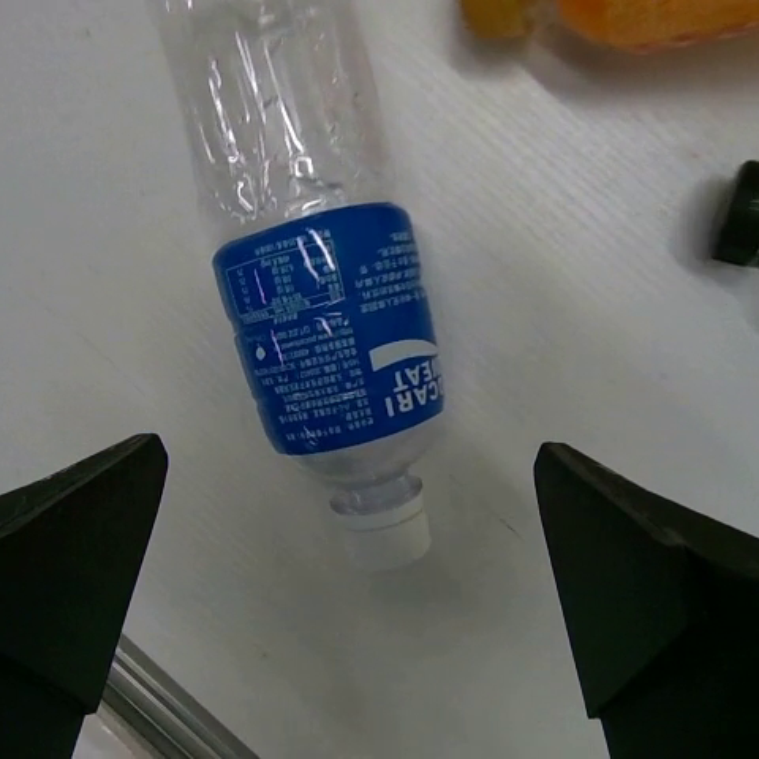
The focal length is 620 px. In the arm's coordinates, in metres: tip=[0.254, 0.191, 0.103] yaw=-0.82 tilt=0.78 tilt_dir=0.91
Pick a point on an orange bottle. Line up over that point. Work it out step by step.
Orange bottle: at (628, 24)
Spot straight below the gripper: (369, 431)
Gap right in the picture ≈ 0.070 m
Gap up in the picture ≈ 0.118 m
Picture right, in the arm's axes = (cos(yaw), sin(yaw)) = (cos(-0.82), sin(-0.82)) = (0.682, -0.731)
Picture up, in the arm's axes = (-sin(yaw), cos(yaw)) = (0.731, 0.682)
Move = gap right × picture right + gap up × picture up = 0.070 × (0.682, -0.731) + 0.118 × (0.731, 0.682) = (0.134, 0.029) m
New position = tip + move = (0.254, 0.191) + (0.134, 0.029) = (0.388, 0.220) m
Distance to move = √(0.134² + 0.029²) = 0.137 m
Already lined up (within 0.02 m)? 0.137 ≥ 0.02, so no
